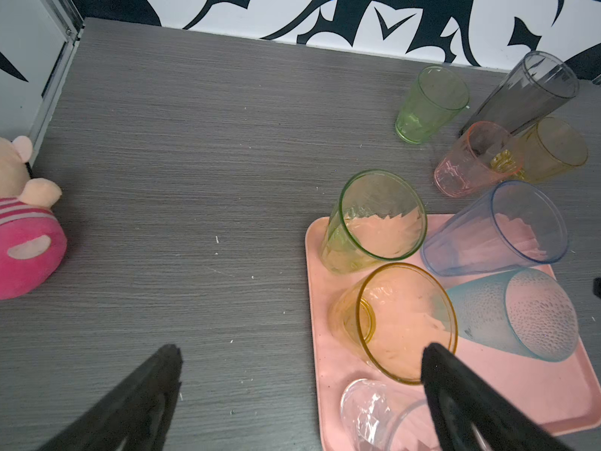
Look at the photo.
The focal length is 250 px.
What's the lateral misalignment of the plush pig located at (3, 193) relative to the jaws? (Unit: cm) left: 30.4 centimetres
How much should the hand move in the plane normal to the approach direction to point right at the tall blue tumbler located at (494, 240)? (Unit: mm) right: 199 millimetres and down: 45 millimetres
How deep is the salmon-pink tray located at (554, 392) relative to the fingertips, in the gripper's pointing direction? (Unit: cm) 13.2 centimetres
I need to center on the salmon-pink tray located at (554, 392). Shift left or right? right
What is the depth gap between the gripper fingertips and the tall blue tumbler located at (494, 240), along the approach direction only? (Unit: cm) 15.1 centimetres
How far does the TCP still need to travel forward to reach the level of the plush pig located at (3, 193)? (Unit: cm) 18.6 centimetres
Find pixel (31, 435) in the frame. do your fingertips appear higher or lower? higher
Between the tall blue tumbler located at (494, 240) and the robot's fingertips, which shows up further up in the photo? the tall blue tumbler located at (494, 240)
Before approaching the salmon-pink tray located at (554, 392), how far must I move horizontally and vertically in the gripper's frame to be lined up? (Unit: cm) right: 33.8 centimetres and down: 25.2 centimetres
